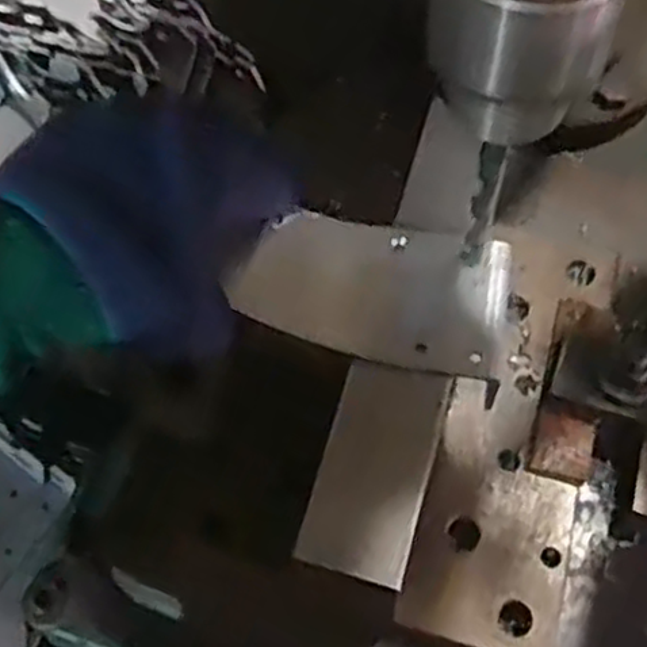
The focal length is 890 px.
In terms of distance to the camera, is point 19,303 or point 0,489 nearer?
point 19,303

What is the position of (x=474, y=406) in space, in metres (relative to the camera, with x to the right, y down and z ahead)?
(0.075, 0.041, 0.445)

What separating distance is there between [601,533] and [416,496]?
15.1 centimetres

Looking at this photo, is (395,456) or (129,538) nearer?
(395,456)

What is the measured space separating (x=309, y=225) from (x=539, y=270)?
0.155m

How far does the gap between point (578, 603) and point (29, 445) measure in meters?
0.299

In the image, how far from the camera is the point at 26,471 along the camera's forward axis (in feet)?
1.641

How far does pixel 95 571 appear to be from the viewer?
0.462 metres

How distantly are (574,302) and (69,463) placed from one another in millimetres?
287

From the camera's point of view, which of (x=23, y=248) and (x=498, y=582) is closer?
(x=23, y=248)

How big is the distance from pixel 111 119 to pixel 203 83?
0.219 m

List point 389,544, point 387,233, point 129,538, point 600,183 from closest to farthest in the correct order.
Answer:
1. point 389,544
2. point 387,233
3. point 129,538
4. point 600,183

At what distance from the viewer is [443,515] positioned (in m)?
0.419

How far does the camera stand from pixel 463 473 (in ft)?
1.402

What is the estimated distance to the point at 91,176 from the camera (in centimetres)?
34.2

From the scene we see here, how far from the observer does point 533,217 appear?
507mm

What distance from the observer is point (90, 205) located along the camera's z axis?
33.7 centimetres

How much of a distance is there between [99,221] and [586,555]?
0.898ft

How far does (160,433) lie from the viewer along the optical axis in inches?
18.34

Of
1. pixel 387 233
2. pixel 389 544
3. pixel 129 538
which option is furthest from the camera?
pixel 129 538

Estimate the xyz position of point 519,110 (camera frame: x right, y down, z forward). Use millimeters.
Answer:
(58, -63, 260)

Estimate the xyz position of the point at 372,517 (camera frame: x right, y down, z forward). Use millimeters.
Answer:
(18, 70, 324)

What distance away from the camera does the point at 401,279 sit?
36.3cm
